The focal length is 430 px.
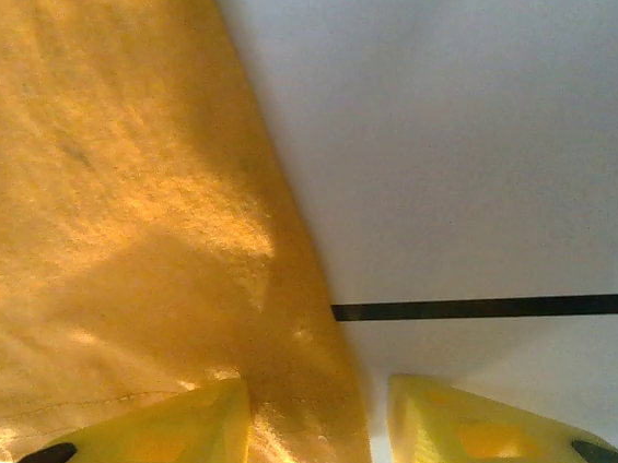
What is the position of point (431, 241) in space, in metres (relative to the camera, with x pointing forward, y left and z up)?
(0.075, -0.021, -0.002)

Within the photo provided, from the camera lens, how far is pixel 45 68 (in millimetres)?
78

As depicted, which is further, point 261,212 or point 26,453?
point 26,453

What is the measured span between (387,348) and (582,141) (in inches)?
2.02

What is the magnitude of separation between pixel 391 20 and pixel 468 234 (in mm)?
36

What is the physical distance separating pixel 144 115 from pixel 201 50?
1.6 centimetres

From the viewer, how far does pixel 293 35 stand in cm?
6.6

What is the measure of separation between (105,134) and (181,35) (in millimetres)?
24

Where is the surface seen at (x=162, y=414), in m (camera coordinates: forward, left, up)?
(0.073, 0.025, -0.031)

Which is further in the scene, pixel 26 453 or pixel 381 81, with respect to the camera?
pixel 26 453

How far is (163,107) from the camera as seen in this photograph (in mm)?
76

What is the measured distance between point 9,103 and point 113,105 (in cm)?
2.2

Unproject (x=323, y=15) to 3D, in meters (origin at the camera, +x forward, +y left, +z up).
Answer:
(0.064, -0.002, 0.032)

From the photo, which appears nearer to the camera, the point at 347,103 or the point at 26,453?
the point at 347,103

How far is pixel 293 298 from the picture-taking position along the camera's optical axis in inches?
3.33

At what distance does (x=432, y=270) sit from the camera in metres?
0.078

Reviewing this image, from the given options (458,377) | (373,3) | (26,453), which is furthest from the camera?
(26,453)

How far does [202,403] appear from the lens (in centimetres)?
7.7

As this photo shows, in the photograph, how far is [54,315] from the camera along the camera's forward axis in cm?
9.9

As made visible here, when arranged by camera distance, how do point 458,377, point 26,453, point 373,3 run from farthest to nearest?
point 26,453, point 458,377, point 373,3

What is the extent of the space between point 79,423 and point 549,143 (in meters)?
0.124

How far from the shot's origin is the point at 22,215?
0.297ft

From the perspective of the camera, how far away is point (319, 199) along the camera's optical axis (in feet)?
0.254
